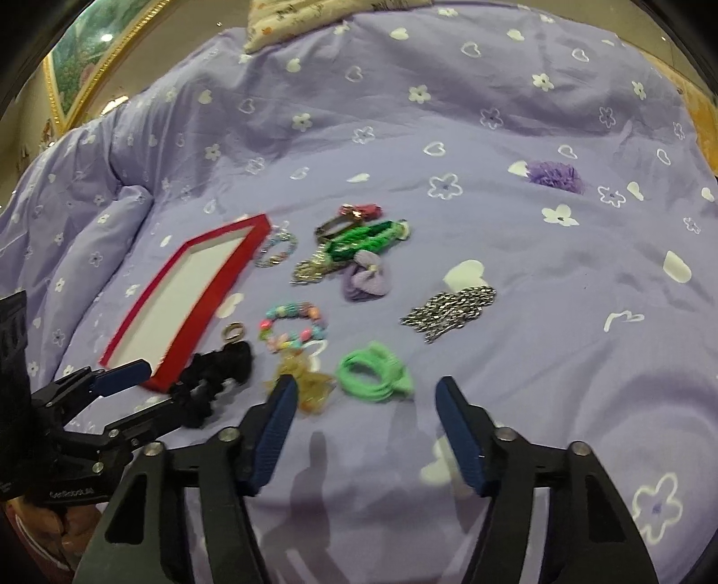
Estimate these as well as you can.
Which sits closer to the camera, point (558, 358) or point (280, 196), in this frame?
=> point (558, 358)
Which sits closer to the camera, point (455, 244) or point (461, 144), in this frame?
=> point (455, 244)
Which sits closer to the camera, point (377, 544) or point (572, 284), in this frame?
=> point (377, 544)
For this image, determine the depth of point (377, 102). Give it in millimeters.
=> 437 millimetres
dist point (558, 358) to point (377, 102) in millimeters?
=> 538 millimetres
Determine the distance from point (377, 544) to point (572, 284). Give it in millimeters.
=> 223 millimetres
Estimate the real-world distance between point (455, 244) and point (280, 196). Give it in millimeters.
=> 336 millimetres
